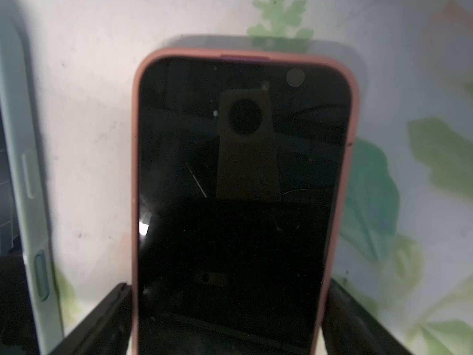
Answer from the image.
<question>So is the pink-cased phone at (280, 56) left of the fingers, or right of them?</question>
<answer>right</answer>
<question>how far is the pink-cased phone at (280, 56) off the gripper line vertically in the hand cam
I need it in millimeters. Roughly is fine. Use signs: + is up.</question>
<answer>82</answer>
